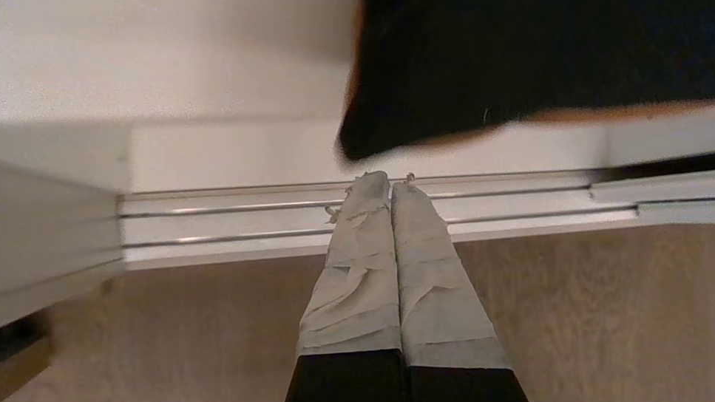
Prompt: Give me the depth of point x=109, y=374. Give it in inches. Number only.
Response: 25.6

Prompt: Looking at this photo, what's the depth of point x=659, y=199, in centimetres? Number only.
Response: 77.1

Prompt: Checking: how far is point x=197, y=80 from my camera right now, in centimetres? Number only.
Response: 23.9

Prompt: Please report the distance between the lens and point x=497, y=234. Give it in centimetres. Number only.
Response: 84.1

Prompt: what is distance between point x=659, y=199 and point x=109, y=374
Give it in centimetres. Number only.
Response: 87.3

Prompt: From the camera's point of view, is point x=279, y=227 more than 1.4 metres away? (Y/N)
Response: N

